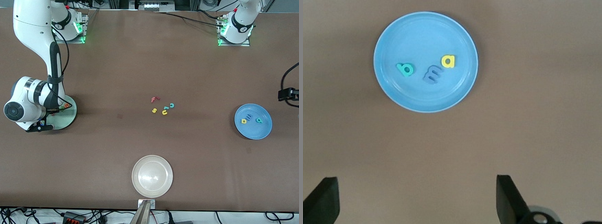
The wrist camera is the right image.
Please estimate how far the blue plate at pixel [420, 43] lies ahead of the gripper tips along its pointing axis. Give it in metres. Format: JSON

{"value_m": 0.359}

